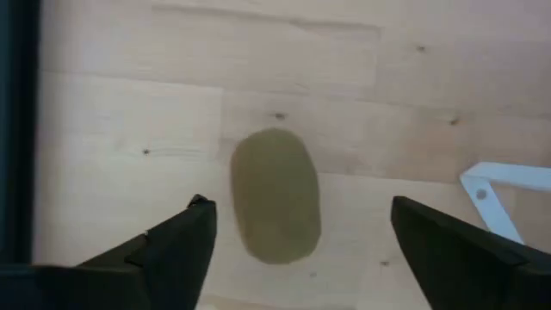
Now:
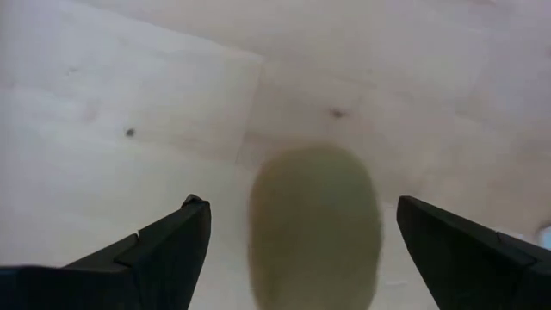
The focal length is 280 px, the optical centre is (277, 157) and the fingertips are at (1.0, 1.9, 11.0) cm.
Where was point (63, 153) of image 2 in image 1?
[103, 173]
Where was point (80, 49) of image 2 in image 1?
[108, 103]
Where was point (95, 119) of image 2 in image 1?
[121, 146]
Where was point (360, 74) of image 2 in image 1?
[289, 87]
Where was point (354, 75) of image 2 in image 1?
[285, 89]
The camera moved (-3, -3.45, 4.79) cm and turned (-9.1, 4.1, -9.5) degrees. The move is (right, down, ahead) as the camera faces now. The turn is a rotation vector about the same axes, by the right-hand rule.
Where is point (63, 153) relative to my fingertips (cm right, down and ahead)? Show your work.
Same point in image 1: (103, 173)
Lens distortion: small
Corrected for the turn = (103, 173) rotated by (9.1, -4.1, 9.5) degrees = (75, 96)
Shift in y = 96 - 153 = -57 px
Pixels from centre = 96 - 157 = -61 px
Depth = (focal length * move down - pixels from centre * move ahead) / shift = (280 * (-3.45) - (-61) * 4.79) / (-57) = (-966 - (-292.19)) / (-57) = -673.81 / (-57) = 11.8 cm
Right of the camera ~ -9.2 cm
Down from the camera ~ -0.2 cm
From the fingertips = (right, down, depth) - fingertips = (-9.2, -0.2, 11.8) - (1.0, 1.9, 11.0) = (-10.2, -2.1, 0.8) cm
Between the fingers? no
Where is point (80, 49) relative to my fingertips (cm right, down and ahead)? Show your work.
Same point in image 1: (108, 103)
Lens distortion: small
Corrected for the turn = (108, 103) rotated by (9.1, -4.1, 9.5) degrees = (86, 19)
Shift in y = 19 - 49 = -30 px
Pixels from centre = 19 - 157 = -138 px
Depth = (focal length * move down - pixels from centre * move ahead) / shift = (280 * (-3.45) - (-138) * 4.79) / (-30) = (-966 - (-661.02)) / (-30) = -304.98 / (-30) = 10.2 cm
Right of the camera = (x - centre x) * depth / focal length = (80 - 277) * 10.2 / 280 = -7.2 cm
Down from the camera = (y - centre y) * depth / focal length = (49 - 157) * 10.2 / 280 = -3.9 cm
From the fingertips = (right, down, depth) - fingertips = (-7.2, -3.9, 10.2) - (1.0, 1.9, 11.0) = (-8.2, -5.8, -0.8) cm
Between the fingers? no
